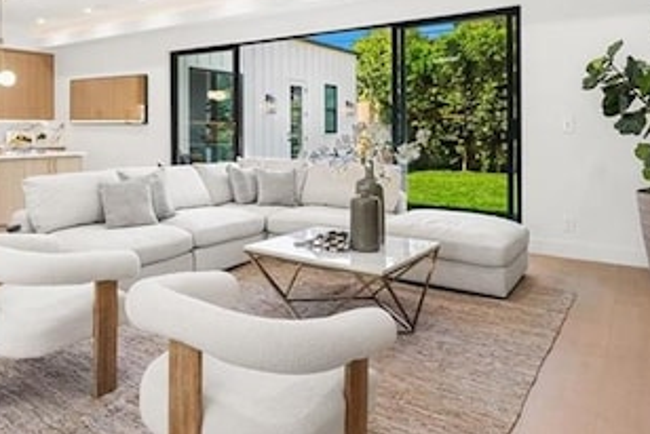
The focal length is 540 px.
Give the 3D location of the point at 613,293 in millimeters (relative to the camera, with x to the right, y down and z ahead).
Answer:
(1998, 493, 4494)

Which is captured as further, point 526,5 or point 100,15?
point 100,15

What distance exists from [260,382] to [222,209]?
3.16 metres

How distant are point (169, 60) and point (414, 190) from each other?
3996 millimetres

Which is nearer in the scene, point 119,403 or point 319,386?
point 319,386

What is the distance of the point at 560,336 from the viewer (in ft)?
11.9

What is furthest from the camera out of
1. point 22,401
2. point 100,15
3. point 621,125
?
point 100,15

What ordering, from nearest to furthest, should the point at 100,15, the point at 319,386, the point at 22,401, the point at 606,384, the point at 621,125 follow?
the point at 319,386 < the point at 22,401 < the point at 606,384 < the point at 621,125 < the point at 100,15

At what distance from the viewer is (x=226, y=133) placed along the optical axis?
7649mm

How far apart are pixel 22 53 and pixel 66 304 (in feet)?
25.3

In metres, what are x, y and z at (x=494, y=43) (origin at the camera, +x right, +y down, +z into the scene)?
(1.66, -1.81, 5.68)

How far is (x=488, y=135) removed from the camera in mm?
5903

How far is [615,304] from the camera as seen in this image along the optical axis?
167 inches

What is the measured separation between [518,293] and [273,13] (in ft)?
14.0

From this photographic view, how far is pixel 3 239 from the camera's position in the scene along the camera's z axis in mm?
2358

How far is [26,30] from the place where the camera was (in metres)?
8.22

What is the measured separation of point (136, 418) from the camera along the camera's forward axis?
229cm

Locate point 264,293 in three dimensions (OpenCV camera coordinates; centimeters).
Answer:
(-47, 53, 398)

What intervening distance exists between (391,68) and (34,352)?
4.95 m

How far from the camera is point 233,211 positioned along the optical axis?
4.80 m

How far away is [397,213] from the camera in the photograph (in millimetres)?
4936

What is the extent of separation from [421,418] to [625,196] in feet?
12.1

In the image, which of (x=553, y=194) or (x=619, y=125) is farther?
(x=553, y=194)
